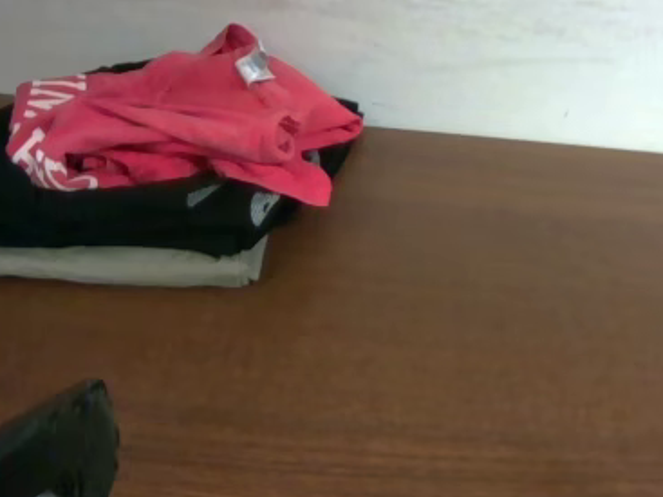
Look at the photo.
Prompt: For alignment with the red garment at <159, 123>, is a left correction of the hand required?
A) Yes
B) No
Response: A) Yes

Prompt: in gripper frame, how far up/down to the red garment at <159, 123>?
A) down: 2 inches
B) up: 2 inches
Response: A) down: 2 inches

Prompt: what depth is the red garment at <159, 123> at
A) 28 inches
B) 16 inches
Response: B) 16 inches

